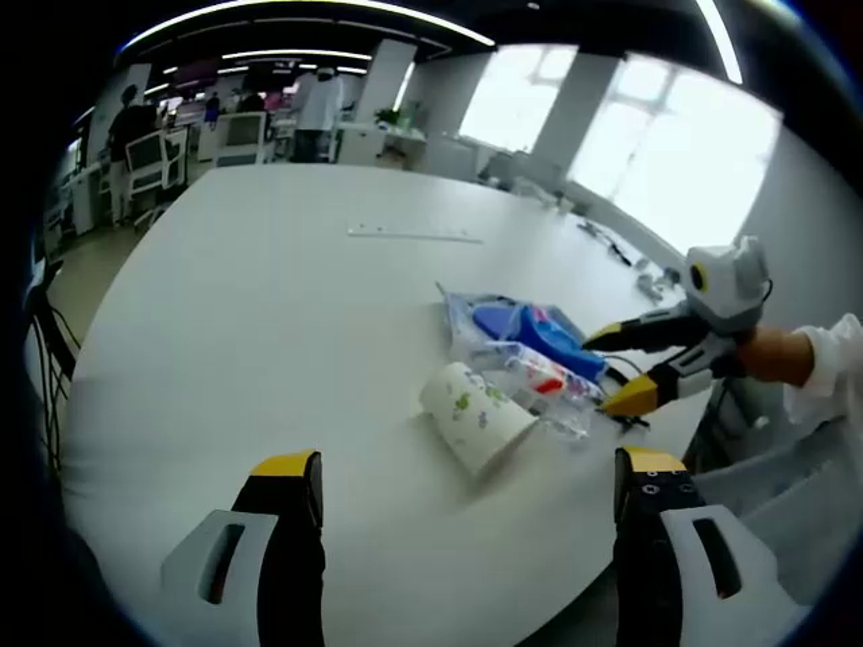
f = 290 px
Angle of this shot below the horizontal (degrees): 39
